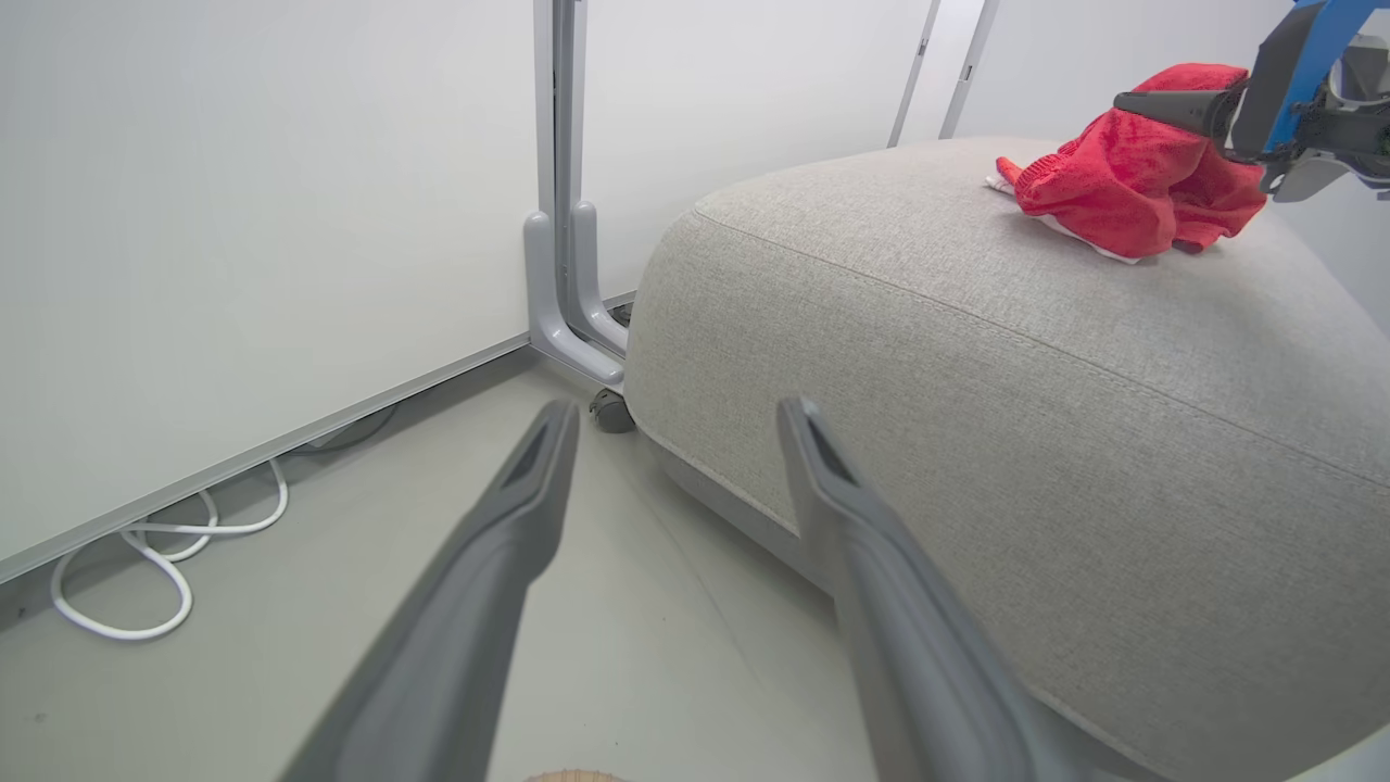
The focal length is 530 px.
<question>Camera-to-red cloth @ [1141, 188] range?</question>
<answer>13 inches</answer>
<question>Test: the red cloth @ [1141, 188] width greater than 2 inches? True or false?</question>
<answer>true</answer>
